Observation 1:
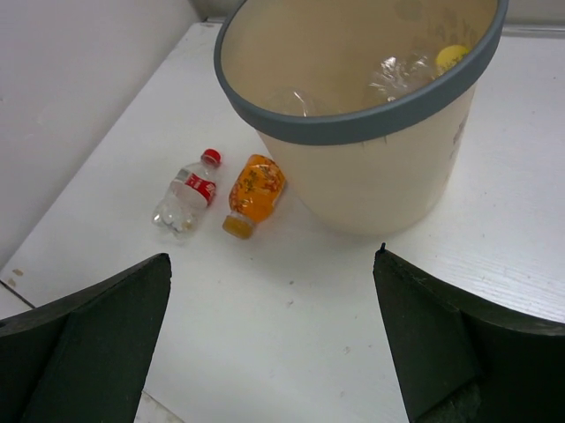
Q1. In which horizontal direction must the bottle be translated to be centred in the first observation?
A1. right

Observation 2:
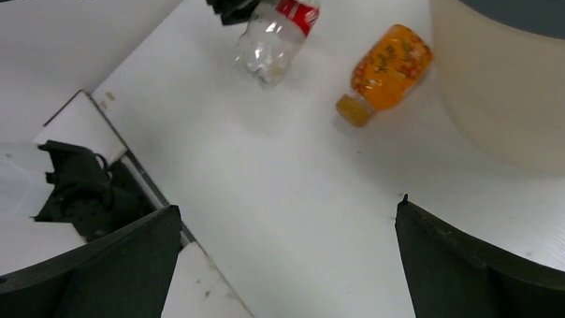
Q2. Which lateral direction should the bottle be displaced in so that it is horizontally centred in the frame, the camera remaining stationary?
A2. left

